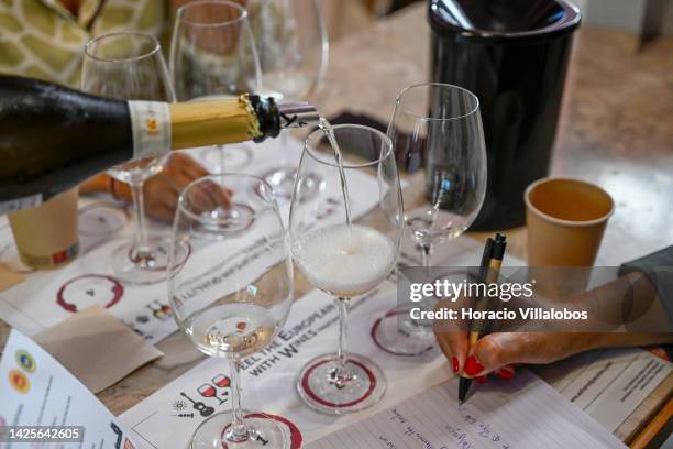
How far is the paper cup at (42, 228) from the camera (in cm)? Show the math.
Edge pixels: (50, 199), (49, 268)
True span ≈ 7.7 cm
Span in pixels = sqrt((50 - 49)^2 + (268 - 199)^2) = 69 px
Focal length ≈ 780 px
Distance from the camera = focal length * true span / span in pixels = 780 * 7.7 / 69 = 87.0 cm
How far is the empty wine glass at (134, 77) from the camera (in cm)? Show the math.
Edge pixels: (119, 30), (159, 282)
True span ≈ 27.4 cm
Span in pixels = sqrt((159 - 119)^2 + (282 - 30)^2) = 255 px
Distance from the camera = focal length * true span / span in pixels = 780 * 27.4 / 255 = 83.8 cm
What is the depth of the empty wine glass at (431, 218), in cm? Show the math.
Edge pixels: (443, 83), (421, 354)
True span ≈ 26.6 cm
Span in pixels = sqrt((443 - 421)^2 + (354 - 83)^2) = 272 px
Distance from the camera = focal length * true span / span in pixels = 780 * 26.6 / 272 = 76.3 cm
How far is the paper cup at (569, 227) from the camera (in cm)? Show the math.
Edge pixels: (525, 207), (614, 207)
True span ≈ 9.6 cm
Span in pixels = 614 - 525 = 89 px
Distance from the camera = focal length * true span / span in pixels = 780 * 9.6 / 89 = 84.1 cm
